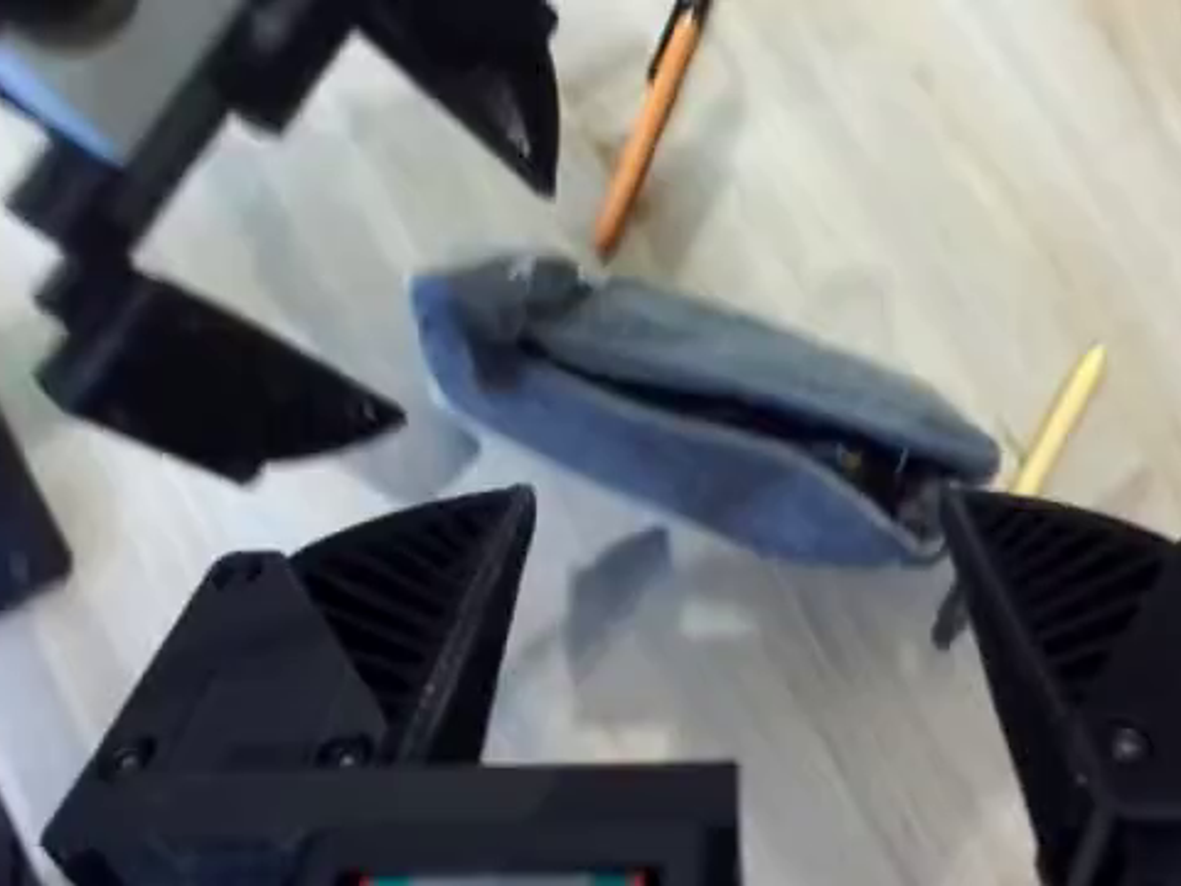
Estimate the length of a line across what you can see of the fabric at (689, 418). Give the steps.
Real size ≈ 7.9 cm
Edges: (657, 505), (729, 314)
Size in the image = √((729 - 657)² + (505 - 314)²) = 204 px
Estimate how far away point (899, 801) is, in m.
0.37
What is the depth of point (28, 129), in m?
0.41
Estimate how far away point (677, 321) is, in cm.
33.5
